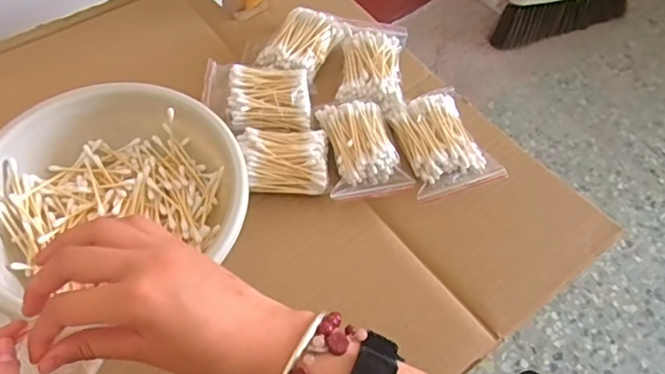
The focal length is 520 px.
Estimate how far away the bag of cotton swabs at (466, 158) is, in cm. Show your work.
Endpoints: (426, 93), (463, 189)
True size ~ 9.1 cm
Apparent size = sqrt((463 - 426)**2 + (189 - 93)**2) = 103 px
Depth = focal length * true size / apparent size = 520 * 9.1 / 103 = 45.9 cm
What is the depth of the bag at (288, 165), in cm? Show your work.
Endpoints: (237, 140), (327, 140)
True size ~ 7.8 cm
Apparent size = 327 - 237 = 90 px
Depth = focal length * true size / apparent size = 520 * 7.8 / 90 = 45.1 cm
